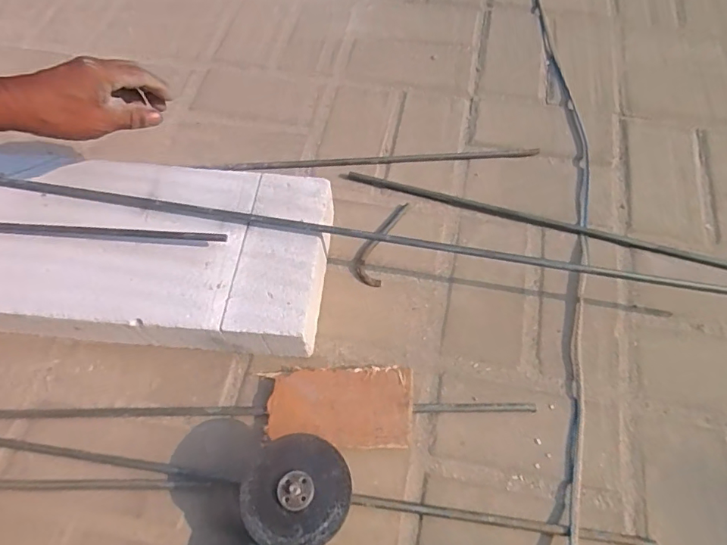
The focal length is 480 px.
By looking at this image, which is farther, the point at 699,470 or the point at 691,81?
the point at 691,81

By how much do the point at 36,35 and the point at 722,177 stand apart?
1.069 meters

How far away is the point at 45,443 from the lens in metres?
0.503

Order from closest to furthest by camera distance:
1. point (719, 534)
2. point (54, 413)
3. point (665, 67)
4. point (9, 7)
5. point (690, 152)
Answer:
point (719, 534) → point (54, 413) → point (690, 152) → point (665, 67) → point (9, 7)

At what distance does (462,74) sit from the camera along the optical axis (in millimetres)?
731

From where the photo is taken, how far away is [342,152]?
26.34 inches

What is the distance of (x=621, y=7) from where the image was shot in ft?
2.560

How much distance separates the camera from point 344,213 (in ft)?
2.095

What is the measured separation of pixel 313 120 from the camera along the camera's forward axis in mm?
709

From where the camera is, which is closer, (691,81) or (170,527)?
(170,527)

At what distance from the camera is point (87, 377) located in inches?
21.40

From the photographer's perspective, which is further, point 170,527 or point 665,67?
point 665,67

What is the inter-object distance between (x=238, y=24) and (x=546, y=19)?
0.504 metres

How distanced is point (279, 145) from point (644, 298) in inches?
20.14

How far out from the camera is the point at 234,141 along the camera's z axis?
0.700 metres

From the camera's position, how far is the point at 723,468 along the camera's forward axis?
47.9 centimetres

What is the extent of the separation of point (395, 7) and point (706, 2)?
0.496 m

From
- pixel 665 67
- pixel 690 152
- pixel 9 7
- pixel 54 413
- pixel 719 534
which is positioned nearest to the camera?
pixel 719 534

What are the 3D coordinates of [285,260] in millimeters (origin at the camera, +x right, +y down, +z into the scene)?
(-85, -13, 523)

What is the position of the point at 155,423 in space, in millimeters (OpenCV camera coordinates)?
(-225, 163, 519)

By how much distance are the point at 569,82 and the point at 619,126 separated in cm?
10.4

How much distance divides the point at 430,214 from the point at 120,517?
0.483 meters

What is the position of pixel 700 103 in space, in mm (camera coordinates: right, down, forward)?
(480, -241, 684)
